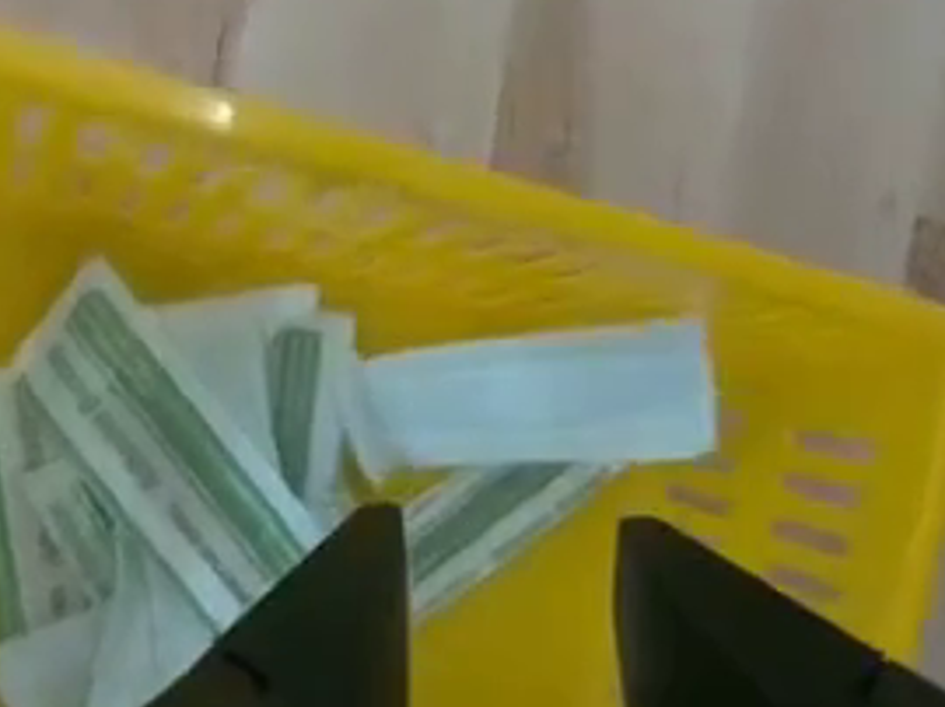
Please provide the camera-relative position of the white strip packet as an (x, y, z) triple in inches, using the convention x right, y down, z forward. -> [0.6, 0.2, 6.5]
